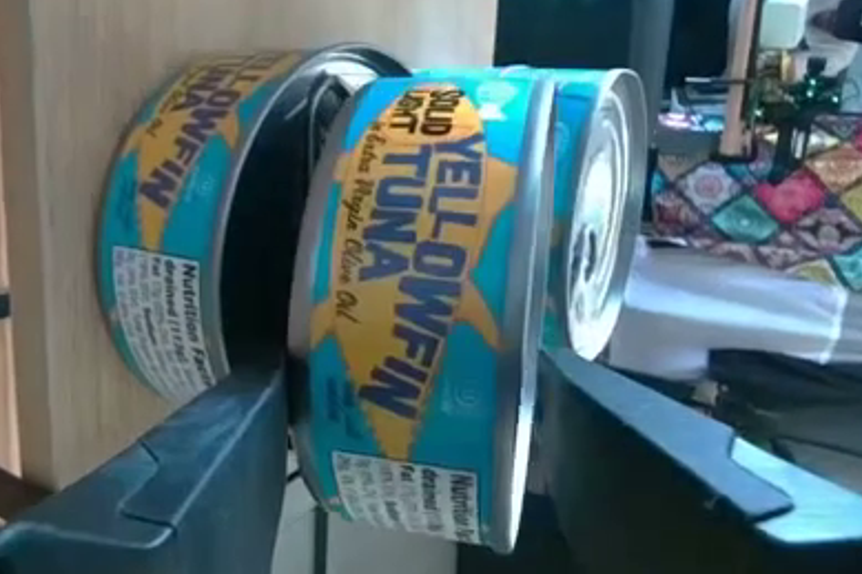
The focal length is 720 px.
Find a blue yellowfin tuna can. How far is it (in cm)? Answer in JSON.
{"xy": [422, 253], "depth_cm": 10.0}
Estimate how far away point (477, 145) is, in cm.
10.4
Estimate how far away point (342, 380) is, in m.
0.103
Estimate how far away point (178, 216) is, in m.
0.122
